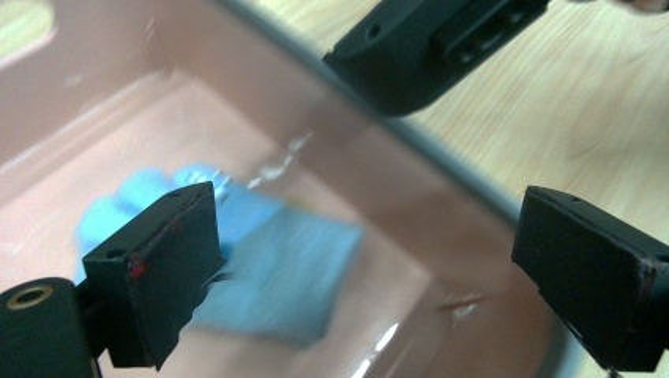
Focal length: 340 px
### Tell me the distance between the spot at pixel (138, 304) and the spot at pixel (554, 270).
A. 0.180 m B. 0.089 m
B

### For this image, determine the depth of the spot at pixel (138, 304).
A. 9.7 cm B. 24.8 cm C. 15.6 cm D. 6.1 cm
D

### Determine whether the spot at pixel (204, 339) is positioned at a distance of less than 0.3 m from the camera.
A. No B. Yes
B

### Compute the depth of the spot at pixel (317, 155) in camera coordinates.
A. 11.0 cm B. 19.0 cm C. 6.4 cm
B

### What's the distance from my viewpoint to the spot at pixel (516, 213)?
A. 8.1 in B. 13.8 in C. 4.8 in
C

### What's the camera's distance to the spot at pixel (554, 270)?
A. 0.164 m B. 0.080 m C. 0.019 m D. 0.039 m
B

